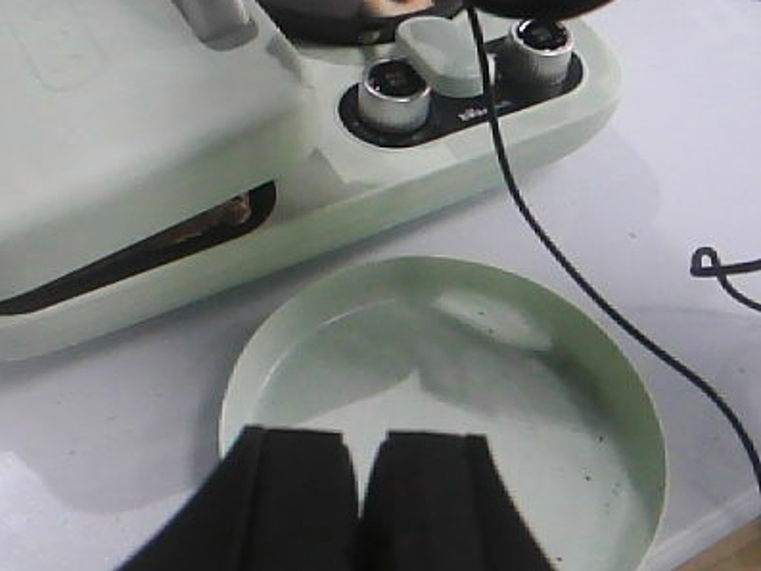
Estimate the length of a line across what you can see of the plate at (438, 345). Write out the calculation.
Real size ≈ 18.1 cm
Opposite edges: (269, 318), (664, 491)
Apparent size = sqrt((664 - 269)^2 + (491 - 318)^2) = 431 px
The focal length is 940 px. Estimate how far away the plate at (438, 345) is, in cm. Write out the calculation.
Distance from the camera = focal length * real size / apparent size = 940 * 18.1 / 431 = 39.5 cm
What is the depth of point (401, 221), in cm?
44.9
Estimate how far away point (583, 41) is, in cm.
49.5
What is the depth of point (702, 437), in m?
0.42
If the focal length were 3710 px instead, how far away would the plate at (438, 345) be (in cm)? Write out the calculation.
Distance from the camera = focal length * real size / apparent size = 3710 * 18.1 / 431 = 155.8 cm
